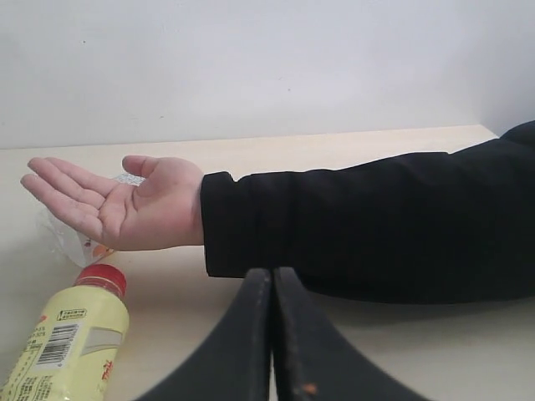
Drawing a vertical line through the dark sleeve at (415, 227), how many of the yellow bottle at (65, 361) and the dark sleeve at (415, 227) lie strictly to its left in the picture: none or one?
one
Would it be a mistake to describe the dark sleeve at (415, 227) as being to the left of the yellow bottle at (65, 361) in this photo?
yes
